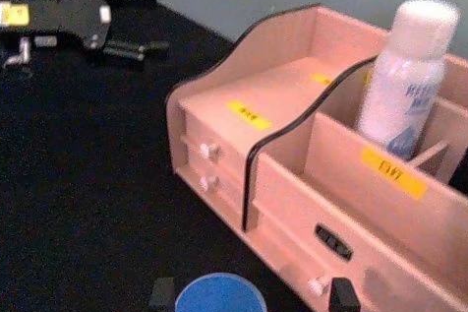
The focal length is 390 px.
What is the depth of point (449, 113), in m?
0.28
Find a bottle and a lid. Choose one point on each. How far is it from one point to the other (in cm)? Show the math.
Bottle: at (408, 73), depth ~ 24.1 cm
Lid: at (426, 22), depth ~ 22.5 cm
Offset in the image plane ~ 2.6 cm
Depth offset = 24.1 - 22.5 = 1.6 cm
Straight-line distance = sqrt(offset in the image plane**2 + depth offset**2) = sqrt(2.6**2 + 1.6**2) = 3.1 cm
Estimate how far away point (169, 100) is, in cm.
34.6
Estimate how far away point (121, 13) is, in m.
0.76
